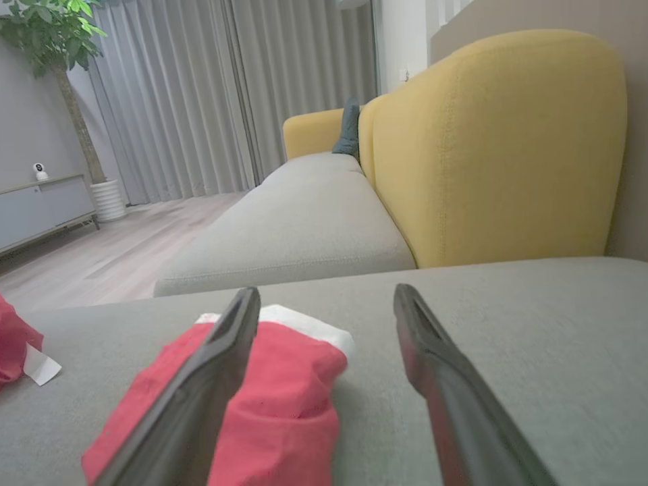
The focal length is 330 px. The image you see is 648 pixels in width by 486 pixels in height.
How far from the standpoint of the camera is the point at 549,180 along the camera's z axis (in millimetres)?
526

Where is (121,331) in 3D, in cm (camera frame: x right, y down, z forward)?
(-25.2, 10.9, 40.0)

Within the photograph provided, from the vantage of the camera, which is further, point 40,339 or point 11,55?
point 11,55

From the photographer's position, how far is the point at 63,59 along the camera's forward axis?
9.462 feet

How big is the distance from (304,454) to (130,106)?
4.33 meters

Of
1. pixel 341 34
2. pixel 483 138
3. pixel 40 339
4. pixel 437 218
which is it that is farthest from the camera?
pixel 341 34

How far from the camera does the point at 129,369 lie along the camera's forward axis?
320 mm

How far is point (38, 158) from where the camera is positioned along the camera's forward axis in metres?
2.78

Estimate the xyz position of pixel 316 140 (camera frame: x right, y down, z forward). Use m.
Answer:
(-0.059, -0.843, 2.832)

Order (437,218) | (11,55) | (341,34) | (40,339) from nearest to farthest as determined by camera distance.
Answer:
(40,339)
(437,218)
(11,55)
(341,34)

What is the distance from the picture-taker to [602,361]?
0.25 m

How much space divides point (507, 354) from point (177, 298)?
1.402 ft

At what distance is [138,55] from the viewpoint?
3.48 meters

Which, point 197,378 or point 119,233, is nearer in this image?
point 197,378

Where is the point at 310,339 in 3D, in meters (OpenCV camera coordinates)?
(-0.009, 0.068, 0.230)

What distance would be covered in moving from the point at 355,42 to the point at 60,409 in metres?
3.86

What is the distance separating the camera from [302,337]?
9.03 inches

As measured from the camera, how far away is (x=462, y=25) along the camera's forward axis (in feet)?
3.99

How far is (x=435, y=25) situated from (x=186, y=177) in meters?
3.10

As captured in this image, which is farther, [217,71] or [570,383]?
[217,71]

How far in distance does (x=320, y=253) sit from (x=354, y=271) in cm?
7.6

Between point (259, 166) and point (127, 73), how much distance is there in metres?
1.62

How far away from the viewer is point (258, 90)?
3599mm
